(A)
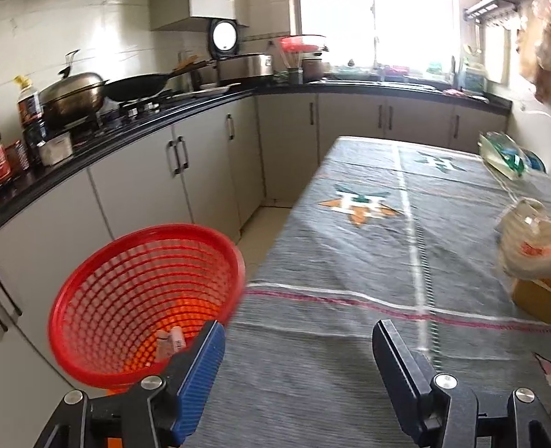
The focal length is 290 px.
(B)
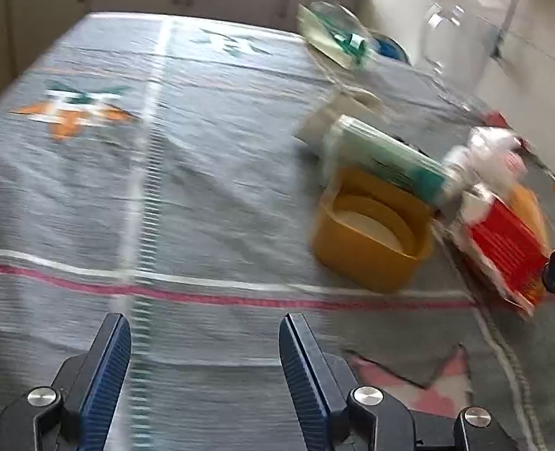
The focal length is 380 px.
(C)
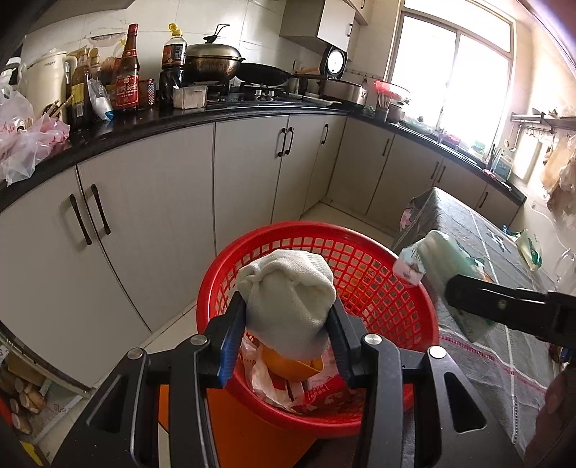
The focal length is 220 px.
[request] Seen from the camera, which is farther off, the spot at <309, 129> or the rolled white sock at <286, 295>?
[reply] The spot at <309, 129>.
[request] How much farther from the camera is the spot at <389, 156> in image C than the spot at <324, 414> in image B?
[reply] 1249 mm.
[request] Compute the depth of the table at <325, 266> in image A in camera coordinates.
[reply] 245 mm.
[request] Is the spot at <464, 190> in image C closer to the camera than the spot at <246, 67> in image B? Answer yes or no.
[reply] No.
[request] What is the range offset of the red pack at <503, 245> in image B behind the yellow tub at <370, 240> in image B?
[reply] 48 mm.
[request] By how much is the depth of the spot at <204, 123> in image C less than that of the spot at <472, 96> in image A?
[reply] 718 mm.
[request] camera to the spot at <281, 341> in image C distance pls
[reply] 101 mm.
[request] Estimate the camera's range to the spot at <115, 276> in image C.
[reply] 465 mm.
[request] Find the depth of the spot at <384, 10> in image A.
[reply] 1502 mm.
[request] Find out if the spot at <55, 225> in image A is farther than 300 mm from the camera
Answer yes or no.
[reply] Yes.
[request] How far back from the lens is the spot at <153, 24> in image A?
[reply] 1270 mm.
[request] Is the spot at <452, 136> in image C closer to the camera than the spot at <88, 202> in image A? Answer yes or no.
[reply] No.
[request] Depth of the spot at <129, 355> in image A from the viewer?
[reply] 316 mm.
